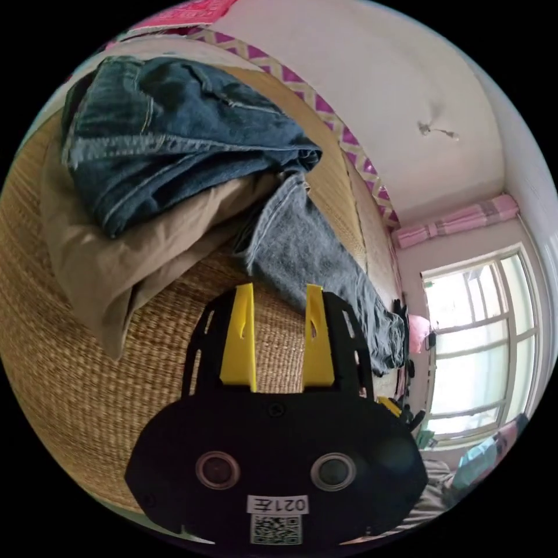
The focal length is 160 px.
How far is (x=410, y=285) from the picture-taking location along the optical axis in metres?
2.265

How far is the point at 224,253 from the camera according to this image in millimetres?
308

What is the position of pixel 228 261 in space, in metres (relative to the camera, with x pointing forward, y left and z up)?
(0.312, 0.104, 0.044)

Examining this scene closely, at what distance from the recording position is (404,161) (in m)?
1.524

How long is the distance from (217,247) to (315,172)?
2.297 feet

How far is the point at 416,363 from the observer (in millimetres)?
1760

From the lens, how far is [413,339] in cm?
145.8

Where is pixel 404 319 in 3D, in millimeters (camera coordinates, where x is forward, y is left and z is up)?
(1268, -1174, -339)

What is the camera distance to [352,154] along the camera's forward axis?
5.491ft

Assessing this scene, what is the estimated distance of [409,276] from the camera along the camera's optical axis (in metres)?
2.319

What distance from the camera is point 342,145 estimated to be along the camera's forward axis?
158.0 cm

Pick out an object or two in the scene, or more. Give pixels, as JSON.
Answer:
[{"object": "straw mat", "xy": [58, 360]}, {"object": "window", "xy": [482, 343]}]
